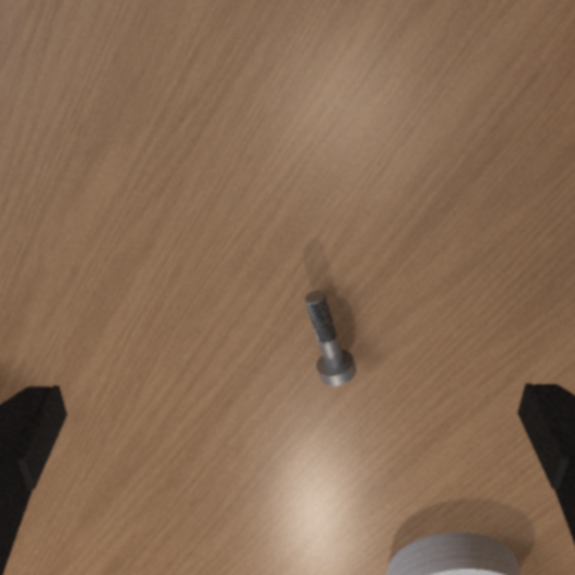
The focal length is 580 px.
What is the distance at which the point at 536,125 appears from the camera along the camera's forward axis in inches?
7.23

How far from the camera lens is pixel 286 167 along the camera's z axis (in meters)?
0.193

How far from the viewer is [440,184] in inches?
7.70

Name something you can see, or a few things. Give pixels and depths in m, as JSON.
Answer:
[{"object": "bolt", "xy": [333, 358], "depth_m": 0.225}]

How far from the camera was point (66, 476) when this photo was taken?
0.284m

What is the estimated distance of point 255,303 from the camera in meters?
0.225

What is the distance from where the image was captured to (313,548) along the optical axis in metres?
0.313

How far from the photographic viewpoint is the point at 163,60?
0.174 metres

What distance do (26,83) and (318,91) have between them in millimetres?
93

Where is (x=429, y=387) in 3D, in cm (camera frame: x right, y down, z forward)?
(6.0, 4.2, 24.8)

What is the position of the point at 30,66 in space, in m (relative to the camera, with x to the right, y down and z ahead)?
(-0.080, -0.069, 0.175)

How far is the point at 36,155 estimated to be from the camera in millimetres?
192

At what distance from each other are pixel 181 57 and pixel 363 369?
141mm

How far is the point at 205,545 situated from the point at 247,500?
0.044m
